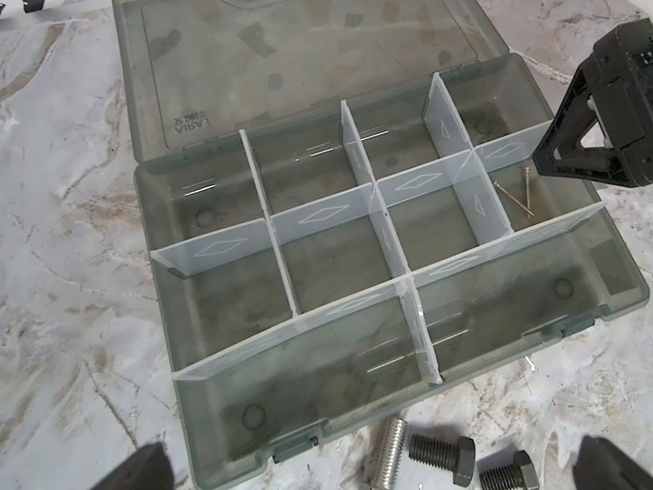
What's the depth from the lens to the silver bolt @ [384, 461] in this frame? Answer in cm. About 26.6 centimetres.
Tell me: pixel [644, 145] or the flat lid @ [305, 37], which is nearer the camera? That would be pixel [644, 145].
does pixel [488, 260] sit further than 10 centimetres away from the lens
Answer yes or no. Yes.
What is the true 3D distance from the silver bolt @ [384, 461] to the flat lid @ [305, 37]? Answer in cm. About 33.0 centimetres, straight-line.
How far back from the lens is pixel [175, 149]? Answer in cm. I'd estimate 29.6 centimetres.
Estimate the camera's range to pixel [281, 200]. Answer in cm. That's 32.8 centimetres.
